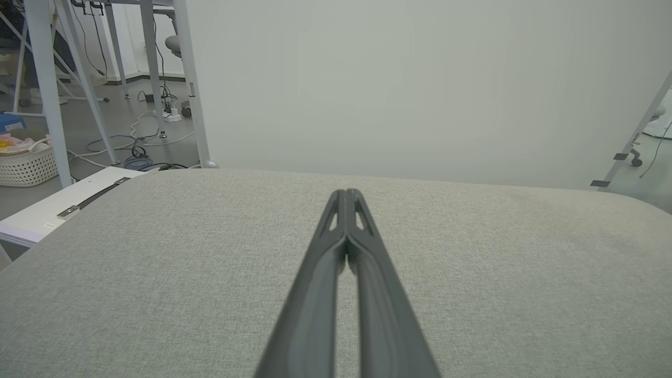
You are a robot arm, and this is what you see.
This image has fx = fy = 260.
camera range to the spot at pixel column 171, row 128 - 1668 mm.
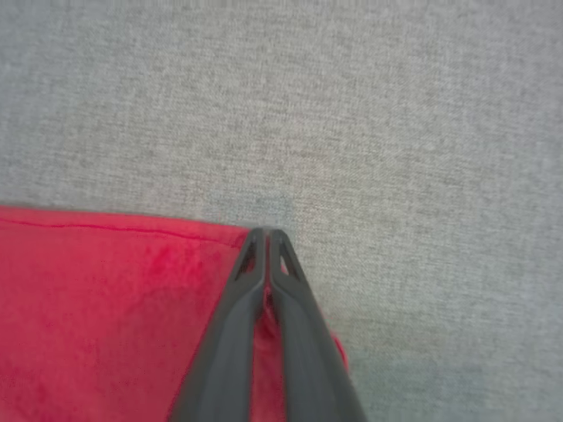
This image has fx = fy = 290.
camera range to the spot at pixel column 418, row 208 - 112 mm.
